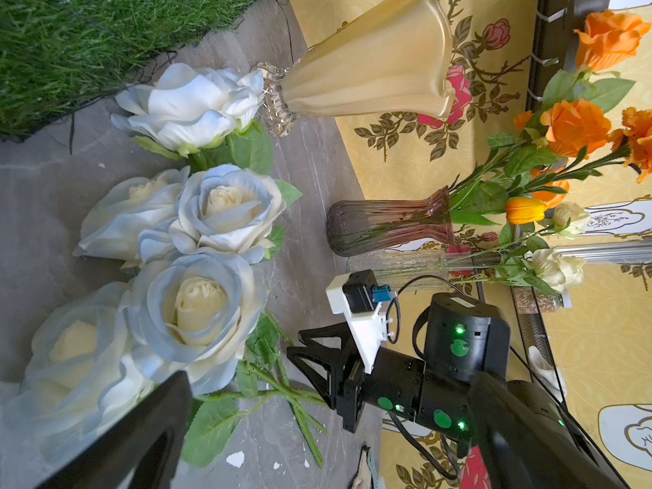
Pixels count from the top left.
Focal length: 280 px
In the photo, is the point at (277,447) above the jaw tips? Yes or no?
no

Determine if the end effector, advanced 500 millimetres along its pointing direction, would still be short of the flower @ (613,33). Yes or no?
no

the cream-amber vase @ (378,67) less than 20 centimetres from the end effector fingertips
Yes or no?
no

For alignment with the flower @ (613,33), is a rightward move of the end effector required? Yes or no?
yes

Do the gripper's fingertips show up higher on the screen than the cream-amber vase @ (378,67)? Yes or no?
no

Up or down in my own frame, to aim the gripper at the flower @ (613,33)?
up

